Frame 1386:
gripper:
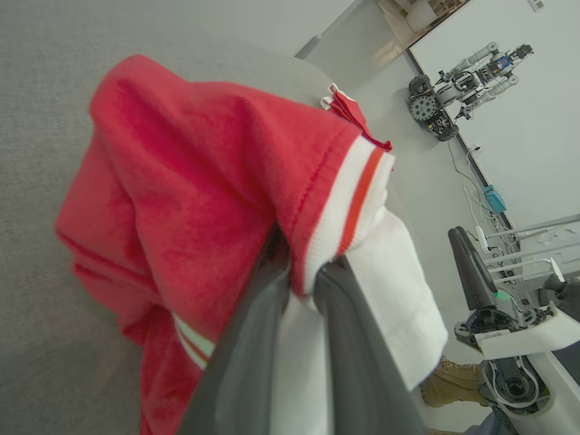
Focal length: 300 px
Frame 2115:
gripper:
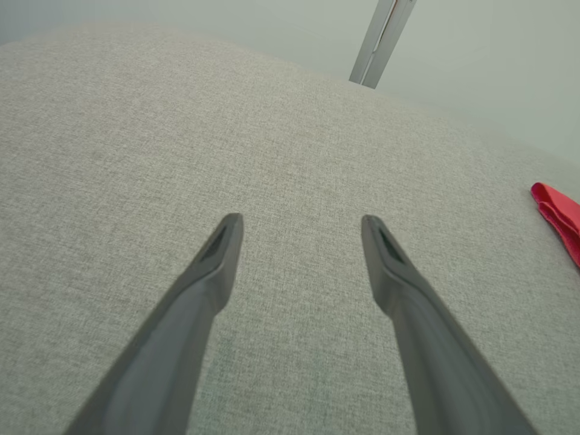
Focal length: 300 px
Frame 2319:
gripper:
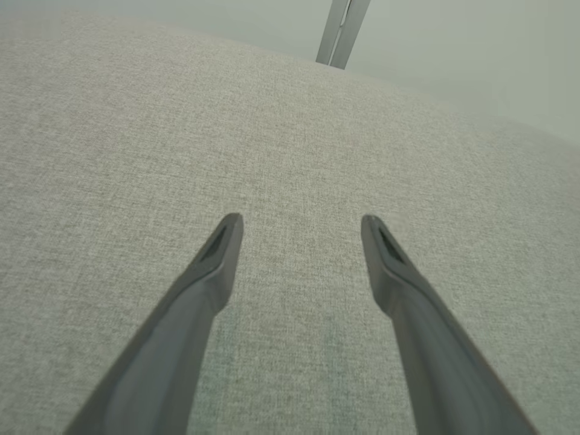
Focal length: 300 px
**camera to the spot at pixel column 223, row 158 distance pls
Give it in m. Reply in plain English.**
It's about 0.195 m away.

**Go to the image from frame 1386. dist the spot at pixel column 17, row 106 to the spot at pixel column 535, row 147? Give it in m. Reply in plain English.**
Around 3.634 m, point to point.

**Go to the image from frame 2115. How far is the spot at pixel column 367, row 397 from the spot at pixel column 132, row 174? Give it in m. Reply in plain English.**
Looks like 0.194 m.

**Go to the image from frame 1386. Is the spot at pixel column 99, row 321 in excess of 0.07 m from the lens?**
yes

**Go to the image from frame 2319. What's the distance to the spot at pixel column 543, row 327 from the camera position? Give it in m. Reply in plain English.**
Roughly 0.171 m from the viewpoint.

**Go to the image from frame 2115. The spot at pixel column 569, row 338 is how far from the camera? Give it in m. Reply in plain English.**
0.196 m from the camera.

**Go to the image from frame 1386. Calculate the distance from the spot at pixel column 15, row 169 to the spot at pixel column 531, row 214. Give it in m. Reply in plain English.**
Straight line: 3.788 m.

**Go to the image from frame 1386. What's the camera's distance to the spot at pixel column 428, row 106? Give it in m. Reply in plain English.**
2.420 m, roughly.

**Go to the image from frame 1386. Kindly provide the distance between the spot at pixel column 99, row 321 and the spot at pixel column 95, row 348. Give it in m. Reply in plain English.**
Around 0.015 m.

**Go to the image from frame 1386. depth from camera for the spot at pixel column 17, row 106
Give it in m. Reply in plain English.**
About 0.182 m.

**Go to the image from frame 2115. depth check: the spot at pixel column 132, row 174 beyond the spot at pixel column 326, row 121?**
no

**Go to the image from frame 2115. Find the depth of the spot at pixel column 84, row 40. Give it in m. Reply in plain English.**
About 0.316 m from the camera.

